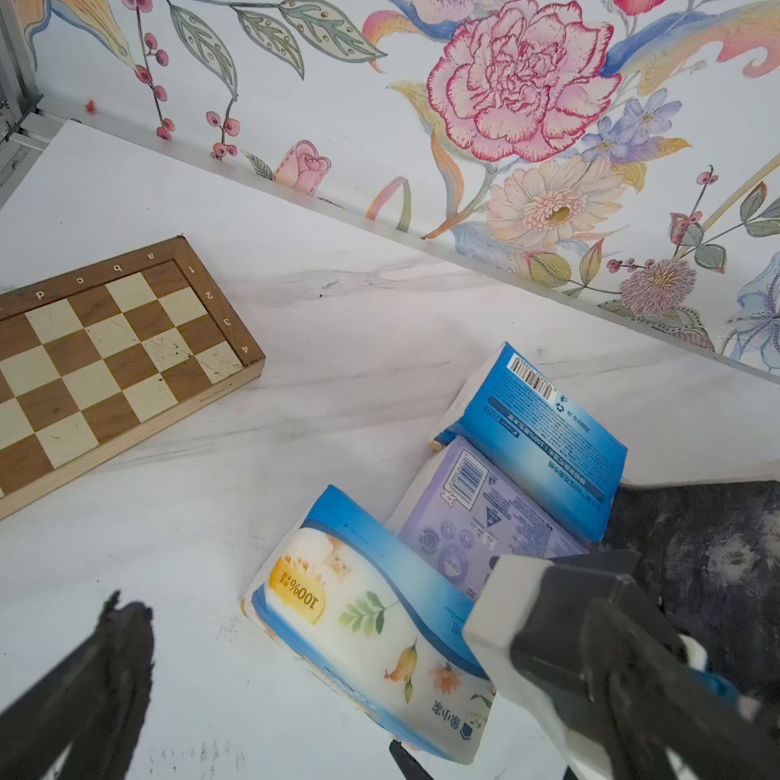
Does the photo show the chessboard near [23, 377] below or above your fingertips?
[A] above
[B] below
A
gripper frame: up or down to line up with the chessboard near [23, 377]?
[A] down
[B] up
A
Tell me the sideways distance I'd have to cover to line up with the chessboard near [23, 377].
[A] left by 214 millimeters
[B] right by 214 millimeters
A
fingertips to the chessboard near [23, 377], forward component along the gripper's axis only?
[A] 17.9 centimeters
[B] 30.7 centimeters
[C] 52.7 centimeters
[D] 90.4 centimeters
A
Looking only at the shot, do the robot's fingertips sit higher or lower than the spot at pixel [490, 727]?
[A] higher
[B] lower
A
